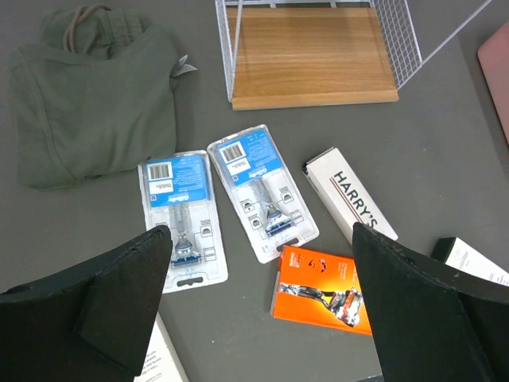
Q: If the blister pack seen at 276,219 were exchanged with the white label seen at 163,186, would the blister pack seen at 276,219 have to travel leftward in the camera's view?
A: yes
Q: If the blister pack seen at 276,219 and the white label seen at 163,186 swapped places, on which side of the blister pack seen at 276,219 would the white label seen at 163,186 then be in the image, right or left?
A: right
